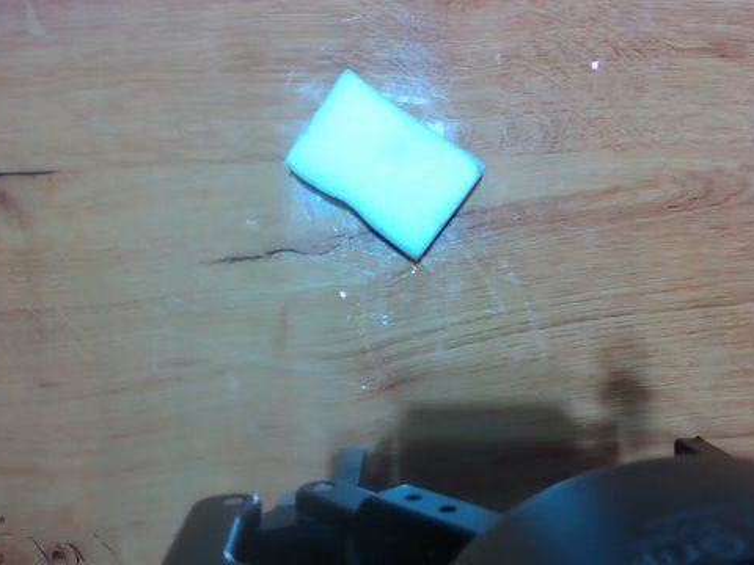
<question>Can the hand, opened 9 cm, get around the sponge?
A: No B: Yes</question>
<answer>B</answer>
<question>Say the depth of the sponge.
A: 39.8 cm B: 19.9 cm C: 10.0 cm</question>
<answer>A</answer>
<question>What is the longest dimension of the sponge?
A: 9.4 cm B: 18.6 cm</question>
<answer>A</answer>
